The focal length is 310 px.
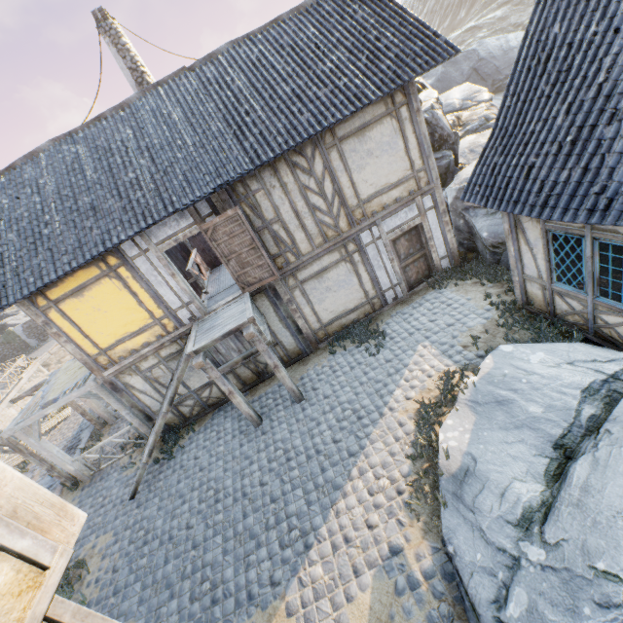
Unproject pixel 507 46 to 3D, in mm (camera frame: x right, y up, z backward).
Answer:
(17494, 23657, -27781)

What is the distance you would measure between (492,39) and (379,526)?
39.3 metres

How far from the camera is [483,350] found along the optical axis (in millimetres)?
7523

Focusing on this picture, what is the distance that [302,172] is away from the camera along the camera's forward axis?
834 cm

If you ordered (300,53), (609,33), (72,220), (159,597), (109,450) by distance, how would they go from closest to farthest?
(609,33), (159,597), (72,220), (300,53), (109,450)

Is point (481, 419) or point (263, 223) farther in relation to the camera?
point (263, 223)

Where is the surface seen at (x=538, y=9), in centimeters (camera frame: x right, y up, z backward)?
(437, 581, -599)

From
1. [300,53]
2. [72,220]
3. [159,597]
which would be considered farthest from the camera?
[300,53]

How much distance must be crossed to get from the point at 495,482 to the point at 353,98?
8523 millimetres

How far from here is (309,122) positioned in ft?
25.0

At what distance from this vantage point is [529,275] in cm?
720

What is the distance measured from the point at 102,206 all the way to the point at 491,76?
33449 millimetres

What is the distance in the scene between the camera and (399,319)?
32.6ft

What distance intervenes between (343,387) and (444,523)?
417 centimetres

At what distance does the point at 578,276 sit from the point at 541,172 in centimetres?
213

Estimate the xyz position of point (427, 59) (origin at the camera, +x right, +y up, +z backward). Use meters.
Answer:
(2.82, 6.10, -7.55)

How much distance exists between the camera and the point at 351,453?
693cm

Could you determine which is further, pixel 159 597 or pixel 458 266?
pixel 458 266

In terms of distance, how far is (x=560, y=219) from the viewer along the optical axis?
202 inches

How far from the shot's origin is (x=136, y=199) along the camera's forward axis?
7.78 m

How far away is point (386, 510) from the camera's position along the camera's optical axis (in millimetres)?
5684

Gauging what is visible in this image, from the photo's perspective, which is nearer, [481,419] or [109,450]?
[481,419]

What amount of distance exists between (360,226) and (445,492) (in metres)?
6.93
